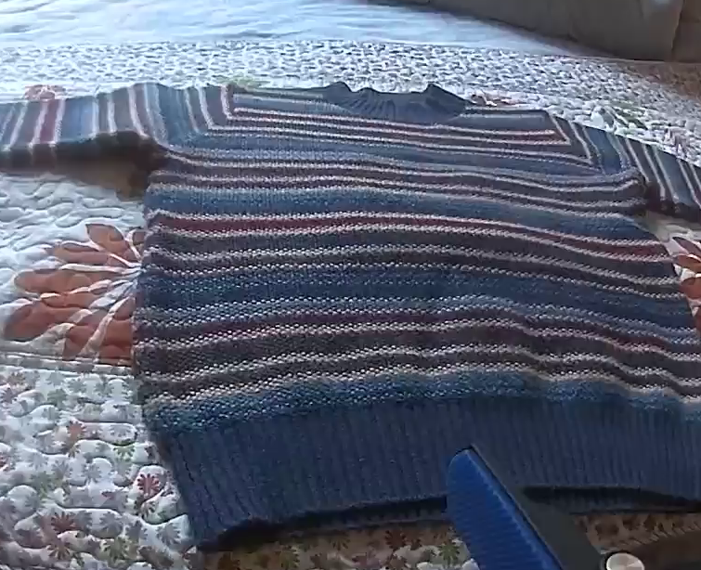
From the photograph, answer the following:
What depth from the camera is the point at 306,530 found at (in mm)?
317

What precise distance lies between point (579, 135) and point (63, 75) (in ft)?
2.331

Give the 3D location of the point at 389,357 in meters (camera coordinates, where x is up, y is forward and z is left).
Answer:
(-0.052, 0.411, -0.029)

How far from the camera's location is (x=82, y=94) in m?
0.643

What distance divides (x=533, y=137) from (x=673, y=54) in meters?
0.583

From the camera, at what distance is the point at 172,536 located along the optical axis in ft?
0.980

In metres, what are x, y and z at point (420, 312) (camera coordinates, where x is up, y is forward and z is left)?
(-0.021, 0.445, -0.055)

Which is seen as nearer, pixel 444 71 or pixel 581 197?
pixel 581 197

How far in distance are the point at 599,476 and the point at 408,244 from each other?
0.244 m

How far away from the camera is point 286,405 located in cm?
37.1

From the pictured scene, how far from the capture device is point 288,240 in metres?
0.472

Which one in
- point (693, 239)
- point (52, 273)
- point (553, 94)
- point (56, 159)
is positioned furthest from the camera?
point (553, 94)

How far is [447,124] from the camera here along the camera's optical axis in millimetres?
672

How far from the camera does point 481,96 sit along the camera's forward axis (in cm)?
76.7

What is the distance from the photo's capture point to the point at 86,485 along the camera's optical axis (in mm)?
305

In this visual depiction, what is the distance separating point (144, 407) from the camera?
34.7 centimetres

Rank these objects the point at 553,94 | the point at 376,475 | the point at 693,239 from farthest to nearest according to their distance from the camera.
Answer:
the point at 553,94
the point at 693,239
the point at 376,475

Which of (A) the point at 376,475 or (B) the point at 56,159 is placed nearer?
(A) the point at 376,475

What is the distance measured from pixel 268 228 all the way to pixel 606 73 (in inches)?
29.41

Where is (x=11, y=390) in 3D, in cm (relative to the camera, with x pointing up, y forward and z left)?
(-7.5, 33.8, 23.0)

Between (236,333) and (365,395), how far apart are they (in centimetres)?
10.2

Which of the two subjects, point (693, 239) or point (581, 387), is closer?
point (581, 387)

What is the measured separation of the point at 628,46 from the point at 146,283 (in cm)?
101.9
